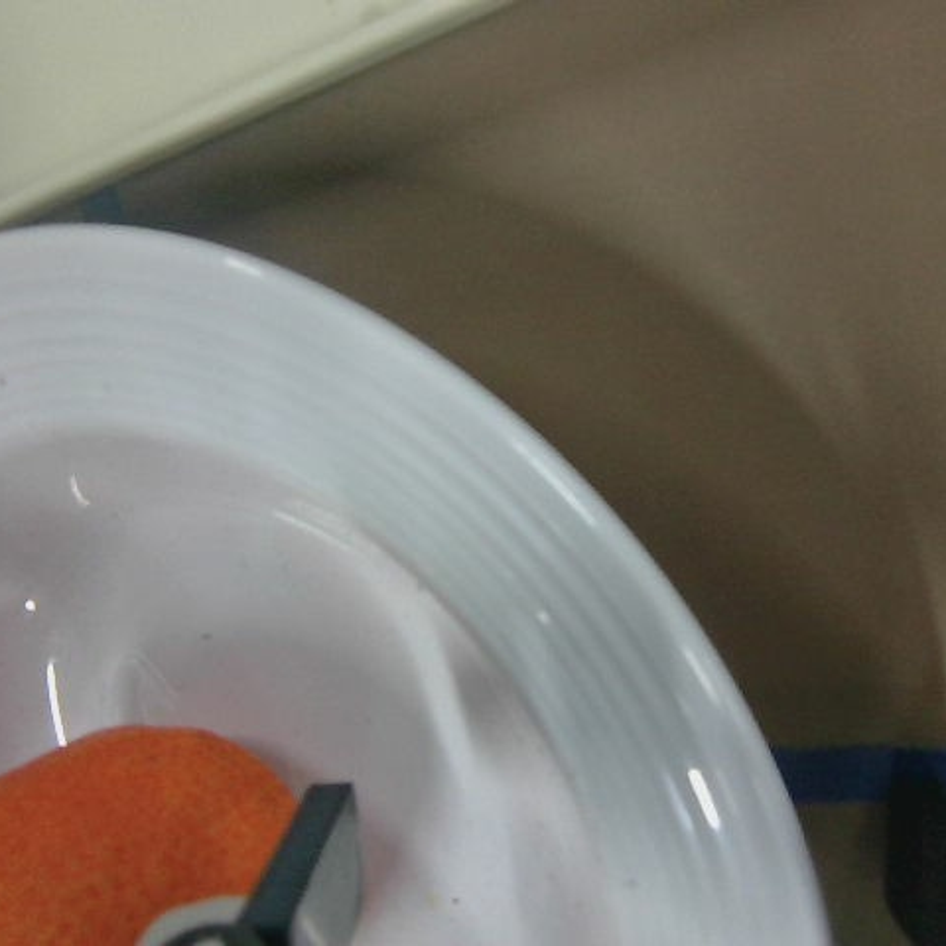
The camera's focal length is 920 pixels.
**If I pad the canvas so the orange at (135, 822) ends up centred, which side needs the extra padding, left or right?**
left

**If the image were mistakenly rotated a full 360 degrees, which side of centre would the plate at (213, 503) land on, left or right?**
left

